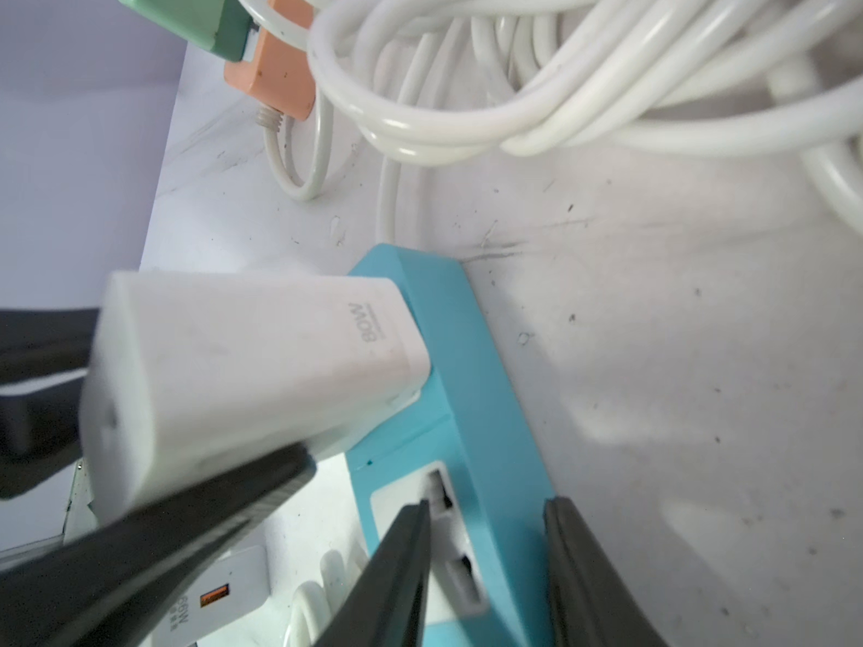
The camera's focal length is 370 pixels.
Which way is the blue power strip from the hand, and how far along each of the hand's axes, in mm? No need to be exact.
left 5 mm / up 19 mm / forward 11 mm

